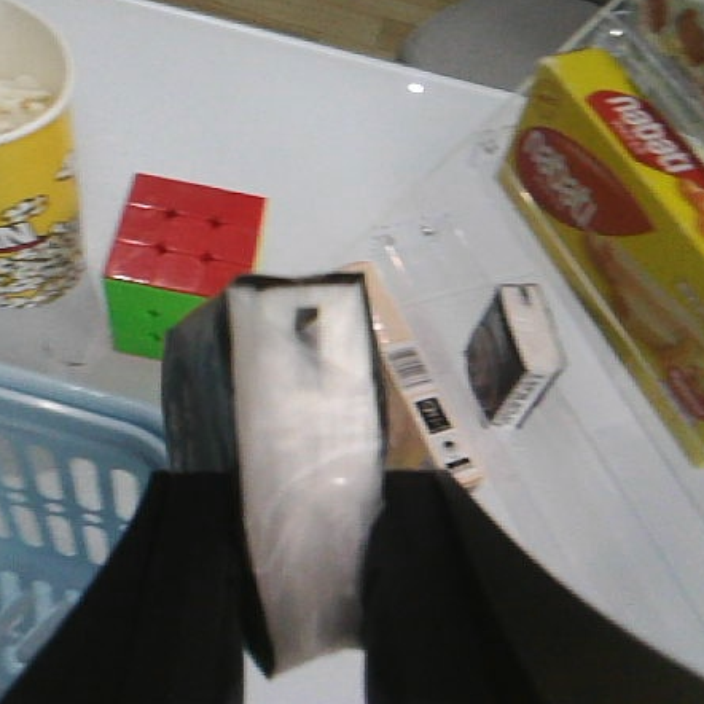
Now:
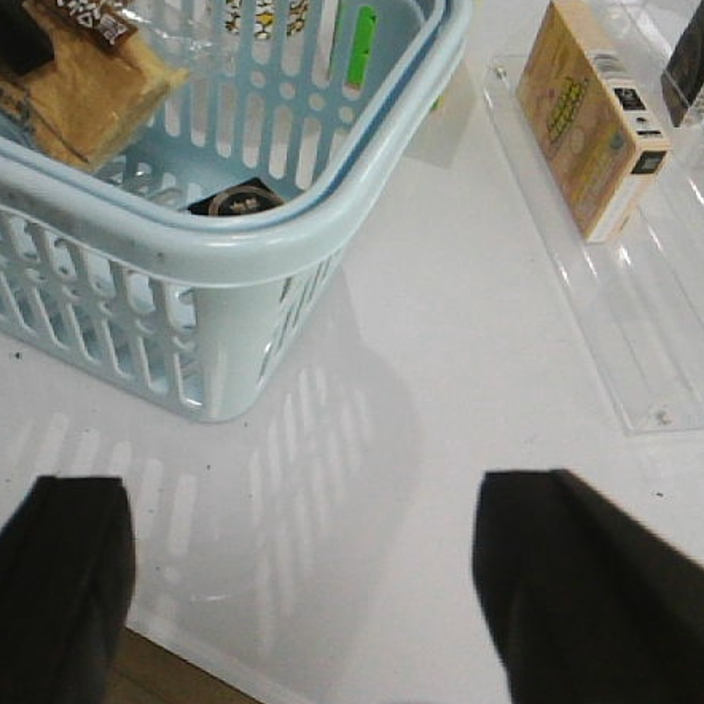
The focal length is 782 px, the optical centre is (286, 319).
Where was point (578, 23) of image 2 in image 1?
[373, 301]
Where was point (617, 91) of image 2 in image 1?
[419, 405]
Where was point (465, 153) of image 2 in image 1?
hidden
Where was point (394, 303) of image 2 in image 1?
hidden
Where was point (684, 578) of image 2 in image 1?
on the gripper
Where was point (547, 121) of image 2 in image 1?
hidden
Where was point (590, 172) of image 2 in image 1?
hidden
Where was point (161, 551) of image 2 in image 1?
out of view
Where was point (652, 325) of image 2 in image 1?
hidden
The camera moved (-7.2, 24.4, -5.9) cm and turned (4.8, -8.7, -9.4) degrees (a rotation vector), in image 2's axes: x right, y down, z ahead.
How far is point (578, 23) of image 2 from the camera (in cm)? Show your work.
In image 1: (373, 301)
Lens distortion: small
Without the rotation = (373, 301) rotated by (-4.8, 8.7, 9.4) degrees = (493, 392)
Disparity in y = 392 - 23 = 369 px
Pixels from centre = 392 - 319 = 73 px
Depth = (focal length · move down - pixels from centre · move ahead) / disparity = (782 · 24.4 - 73 · (-5.9)) / 369 = (19080.8 - (-430.7)) / 369 = 19511.5 / 369 = 52.9 cm
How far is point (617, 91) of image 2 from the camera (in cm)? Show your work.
In image 1: (419, 405)
Lens distortion: small
Without the rotation = (419, 405) rotated by (-4.8, 8.7, 9.4) degrees = (525, 508)
Disparity in y = 508 - 91 = 417 px
Pixels from centre = 508 - 319 = 189 px
Depth = (focal length · move down - pixels from centre · move ahead) / disparity = (782 · 24.4 - 189 · (-5.9)) / 417 = (19080.8 - (-1115.1)) / 417 = 20195.9 / 417 = 48.4 cm
